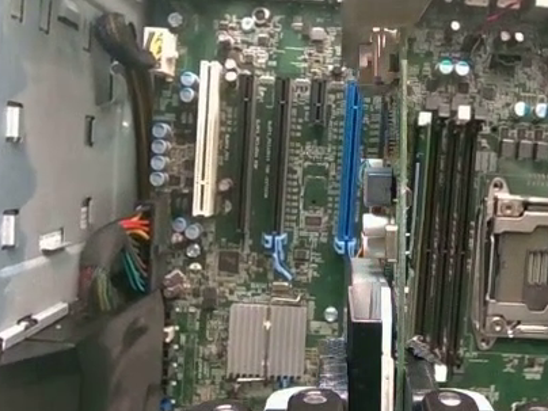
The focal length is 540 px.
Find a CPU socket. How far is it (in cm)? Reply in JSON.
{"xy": [536, 244], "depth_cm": 31.5}
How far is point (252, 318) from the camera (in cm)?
30.9
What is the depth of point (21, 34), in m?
0.190
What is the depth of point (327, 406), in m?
0.105
